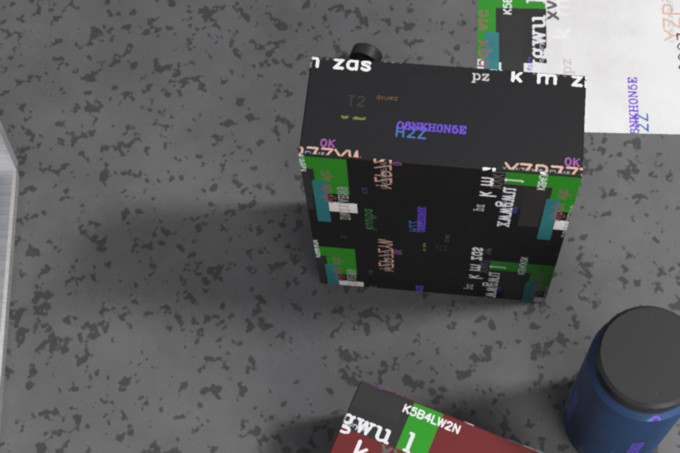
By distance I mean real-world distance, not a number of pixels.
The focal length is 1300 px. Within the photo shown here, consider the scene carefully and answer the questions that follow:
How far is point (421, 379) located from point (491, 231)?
0.138 m

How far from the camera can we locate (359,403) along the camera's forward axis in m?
0.785

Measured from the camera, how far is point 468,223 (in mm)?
771

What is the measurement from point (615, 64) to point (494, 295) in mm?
204

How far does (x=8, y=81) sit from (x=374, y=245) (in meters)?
0.330

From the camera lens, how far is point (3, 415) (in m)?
0.870

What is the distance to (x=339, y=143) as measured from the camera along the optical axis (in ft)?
2.328

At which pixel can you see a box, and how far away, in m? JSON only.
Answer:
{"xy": [440, 175], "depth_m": 0.714}

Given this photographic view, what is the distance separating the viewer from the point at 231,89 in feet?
3.144

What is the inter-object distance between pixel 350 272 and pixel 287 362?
7.4 centimetres

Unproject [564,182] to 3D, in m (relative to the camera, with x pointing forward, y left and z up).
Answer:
(0.704, -0.122, 0.024)

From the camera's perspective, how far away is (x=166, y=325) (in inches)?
35.01

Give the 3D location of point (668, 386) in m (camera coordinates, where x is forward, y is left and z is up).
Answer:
(0.706, -0.178, -0.087)

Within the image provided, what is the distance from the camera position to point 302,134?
713mm

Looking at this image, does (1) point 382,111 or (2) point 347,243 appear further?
(2) point 347,243

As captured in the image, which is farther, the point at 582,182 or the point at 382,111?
the point at 582,182

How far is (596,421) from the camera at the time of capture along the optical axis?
29.95 inches

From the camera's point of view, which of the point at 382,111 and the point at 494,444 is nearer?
the point at 382,111
